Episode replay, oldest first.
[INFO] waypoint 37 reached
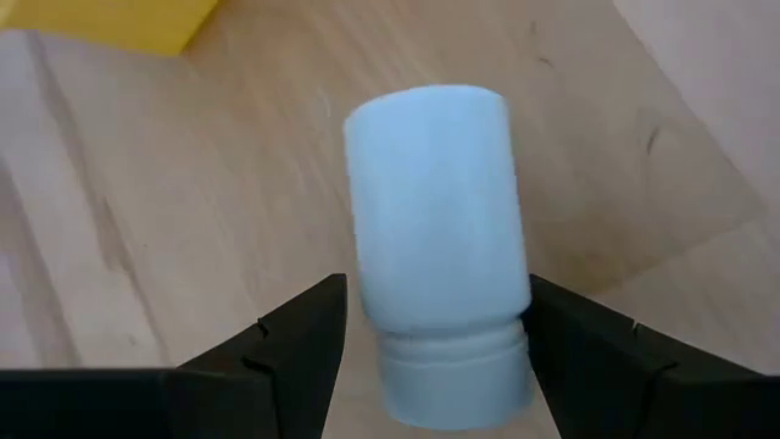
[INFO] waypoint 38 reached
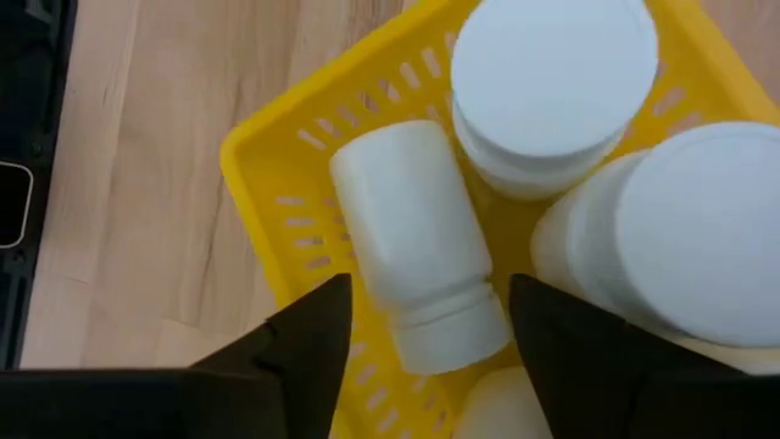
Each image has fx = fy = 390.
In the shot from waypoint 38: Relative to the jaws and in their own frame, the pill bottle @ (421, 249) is 0.3 cm left, 1.2 cm up and 0.1 cm forward.
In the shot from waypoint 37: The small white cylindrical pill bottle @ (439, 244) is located 3.5 cm from the end effector's fingertips.
